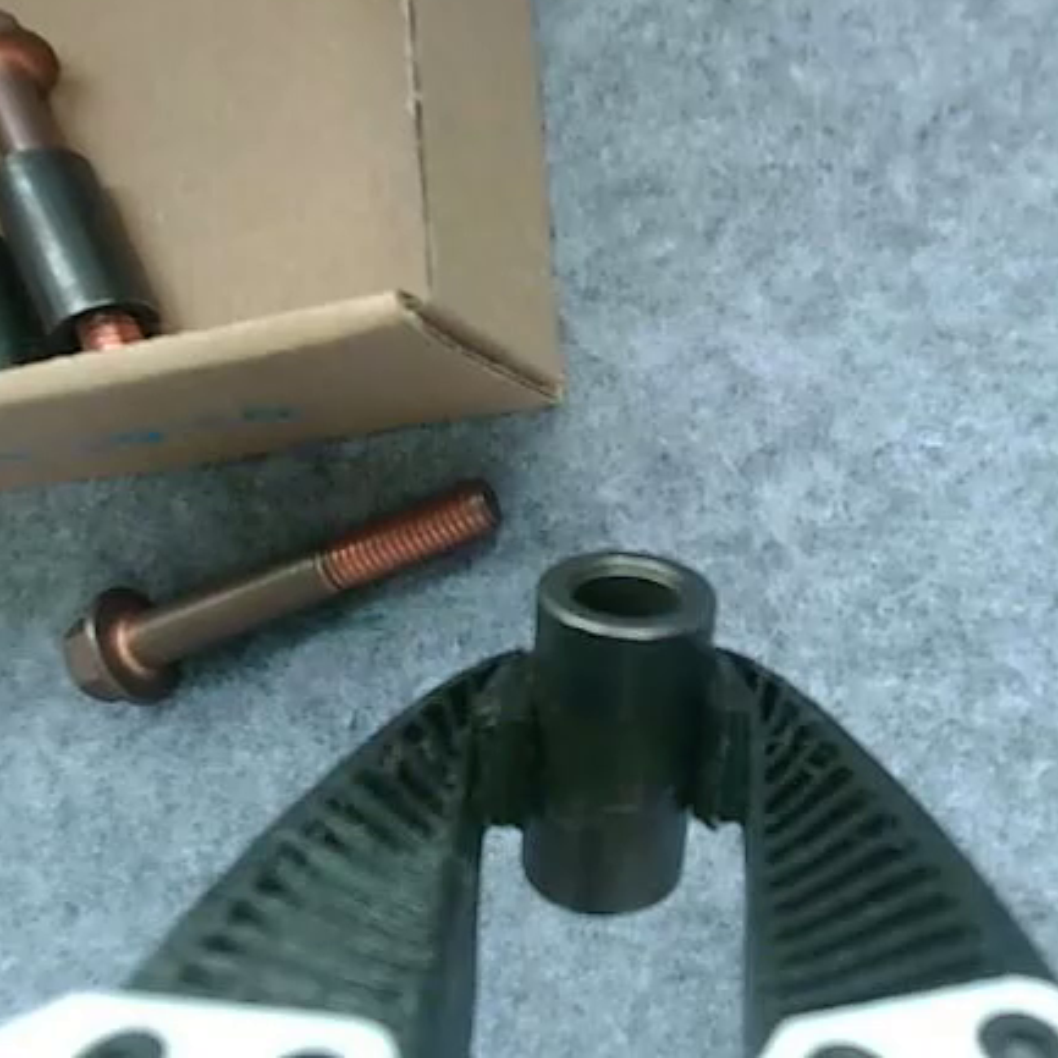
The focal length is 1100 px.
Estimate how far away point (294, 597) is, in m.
0.180
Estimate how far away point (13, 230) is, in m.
0.192
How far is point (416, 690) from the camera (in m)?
0.182
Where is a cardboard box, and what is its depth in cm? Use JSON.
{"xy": [477, 252], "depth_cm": 15.2}
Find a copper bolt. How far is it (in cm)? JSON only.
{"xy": [279, 592], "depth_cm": 18.0}
